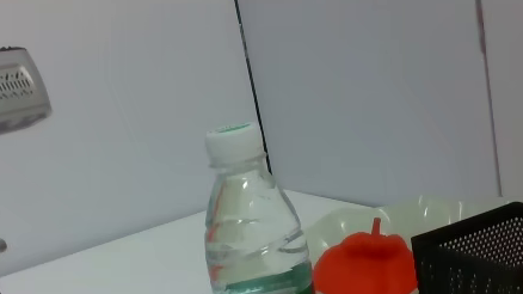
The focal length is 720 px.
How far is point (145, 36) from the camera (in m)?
0.910
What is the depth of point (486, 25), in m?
0.622
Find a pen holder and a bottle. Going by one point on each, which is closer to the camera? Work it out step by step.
Pen holder: at (514, 282), depth ≈ 31.2 cm
Bottle: at (256, 249), depth ≈ 39.9 cm
Comparison: 31.2 < 39.9
Closer: pen holder
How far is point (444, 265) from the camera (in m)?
0.351
